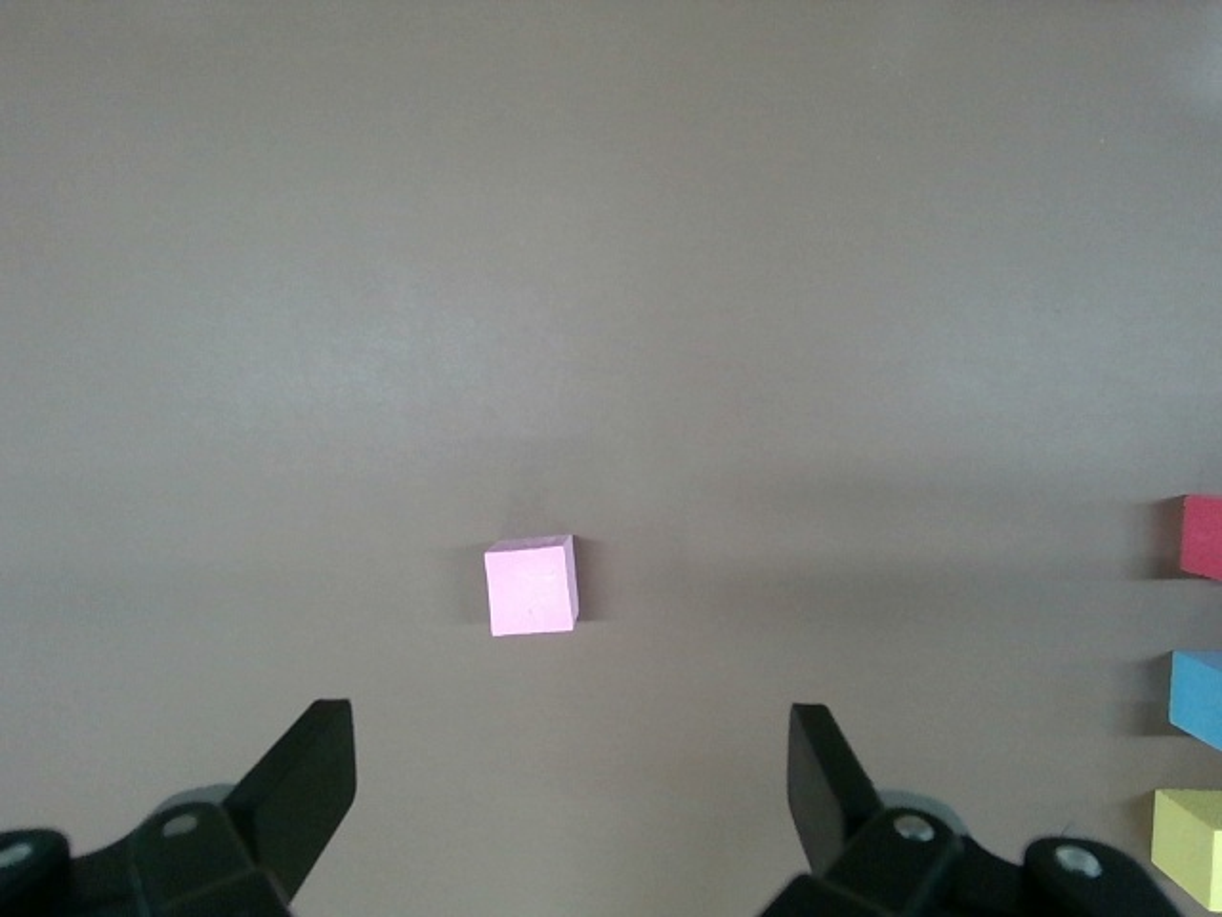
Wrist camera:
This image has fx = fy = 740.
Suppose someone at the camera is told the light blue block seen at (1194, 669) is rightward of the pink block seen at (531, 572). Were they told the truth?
Yes.
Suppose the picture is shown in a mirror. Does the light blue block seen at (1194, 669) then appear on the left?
Yes.
